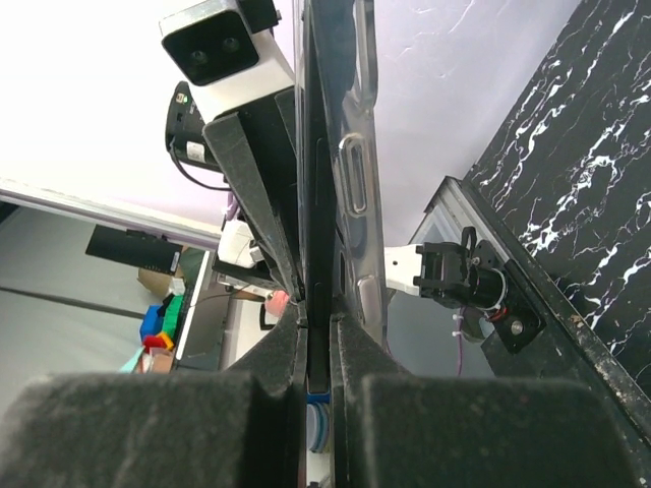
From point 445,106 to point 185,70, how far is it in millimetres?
634

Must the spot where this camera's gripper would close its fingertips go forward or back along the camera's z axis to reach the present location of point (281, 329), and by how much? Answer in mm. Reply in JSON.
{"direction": "back", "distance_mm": 45}

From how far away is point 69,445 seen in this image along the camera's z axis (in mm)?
31

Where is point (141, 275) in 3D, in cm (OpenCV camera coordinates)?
(-147.8, 21.6, 318.7)

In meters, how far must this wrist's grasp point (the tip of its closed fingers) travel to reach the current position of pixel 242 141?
0.106

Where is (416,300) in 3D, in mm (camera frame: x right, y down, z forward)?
(191, 111, 843)

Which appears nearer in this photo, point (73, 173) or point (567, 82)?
point (567, 82)

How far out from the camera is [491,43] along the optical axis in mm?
681

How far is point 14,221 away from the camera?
128.48 inches

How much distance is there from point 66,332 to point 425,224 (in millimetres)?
2870

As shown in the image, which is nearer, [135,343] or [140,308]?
[135,343]

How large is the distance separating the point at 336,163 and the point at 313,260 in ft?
0.085

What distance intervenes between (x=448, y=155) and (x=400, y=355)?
42.7cm

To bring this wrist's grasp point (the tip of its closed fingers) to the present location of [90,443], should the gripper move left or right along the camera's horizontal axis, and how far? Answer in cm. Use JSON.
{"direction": "left", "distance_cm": 1.7}

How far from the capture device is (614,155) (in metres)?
0.485

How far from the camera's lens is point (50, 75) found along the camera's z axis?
659 mm

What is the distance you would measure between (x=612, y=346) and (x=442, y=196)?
47.4 centimetres

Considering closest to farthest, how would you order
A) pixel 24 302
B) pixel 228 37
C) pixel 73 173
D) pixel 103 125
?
pixel 228 37
pixel 103 125
pixel 73 173
pixel 24 302

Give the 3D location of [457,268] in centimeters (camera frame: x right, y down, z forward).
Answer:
(18.0, 2.9, 54.8)

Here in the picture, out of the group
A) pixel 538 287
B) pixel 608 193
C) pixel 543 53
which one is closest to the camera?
pixel 608 193

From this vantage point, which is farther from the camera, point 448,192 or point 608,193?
point 448,192

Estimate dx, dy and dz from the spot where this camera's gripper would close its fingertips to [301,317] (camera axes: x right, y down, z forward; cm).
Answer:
(-0.5, 0.0, -3.6)

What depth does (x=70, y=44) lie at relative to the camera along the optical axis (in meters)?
0.632

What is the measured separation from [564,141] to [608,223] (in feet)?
0.510

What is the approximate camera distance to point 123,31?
0.624 m

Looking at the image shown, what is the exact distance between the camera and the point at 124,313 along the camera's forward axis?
301.2 centimetres

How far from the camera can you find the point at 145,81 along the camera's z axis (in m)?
0.671
